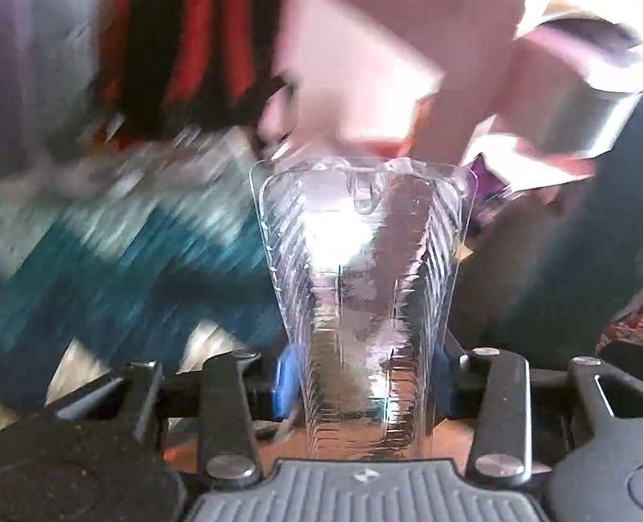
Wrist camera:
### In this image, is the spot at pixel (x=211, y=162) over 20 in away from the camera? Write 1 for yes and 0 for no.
1

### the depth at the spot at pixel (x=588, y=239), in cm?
about 32.9 cm

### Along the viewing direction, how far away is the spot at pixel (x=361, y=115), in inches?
about 38.6 in

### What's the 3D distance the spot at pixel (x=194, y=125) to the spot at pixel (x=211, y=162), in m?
about 0.064 m

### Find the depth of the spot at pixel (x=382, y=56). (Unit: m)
about 0.880 m

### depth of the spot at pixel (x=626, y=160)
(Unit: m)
about 0.282 m

